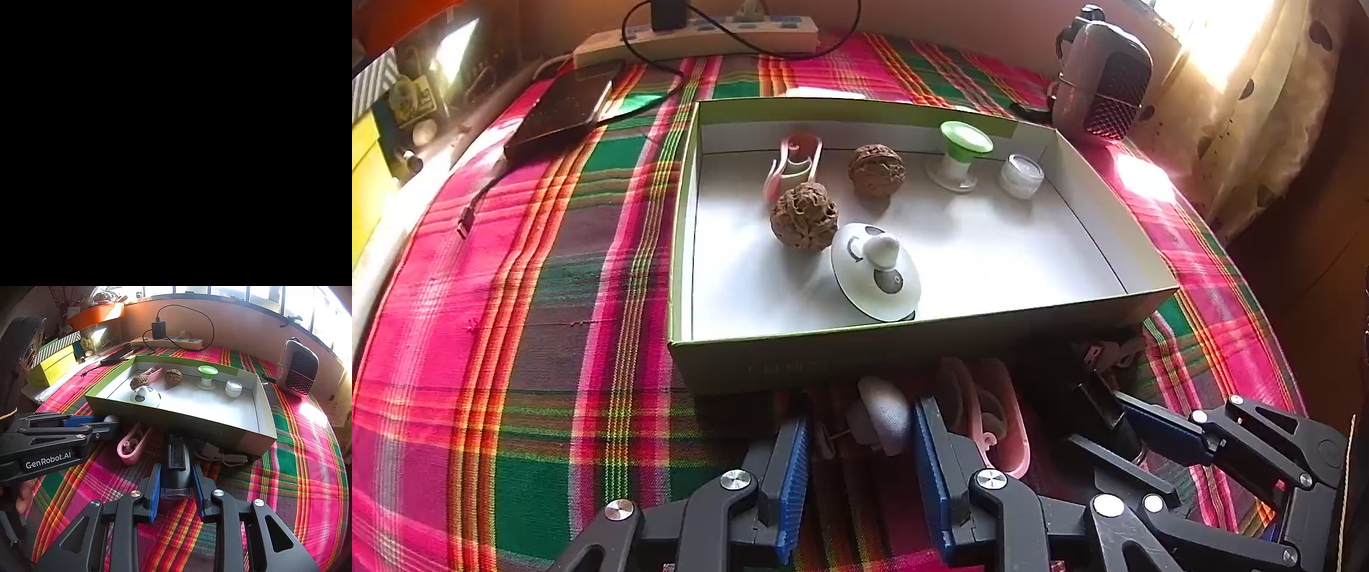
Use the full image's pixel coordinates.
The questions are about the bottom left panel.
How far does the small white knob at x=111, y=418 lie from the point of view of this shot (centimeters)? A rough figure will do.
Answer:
about 14 cm
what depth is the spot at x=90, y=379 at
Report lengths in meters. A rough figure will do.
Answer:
about 0.26 m
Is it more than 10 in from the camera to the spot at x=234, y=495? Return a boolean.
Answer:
false
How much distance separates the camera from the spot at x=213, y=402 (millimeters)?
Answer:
about 192 mm
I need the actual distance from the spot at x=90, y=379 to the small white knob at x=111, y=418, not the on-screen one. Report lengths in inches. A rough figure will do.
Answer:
about 8 in
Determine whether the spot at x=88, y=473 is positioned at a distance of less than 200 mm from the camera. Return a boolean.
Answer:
true
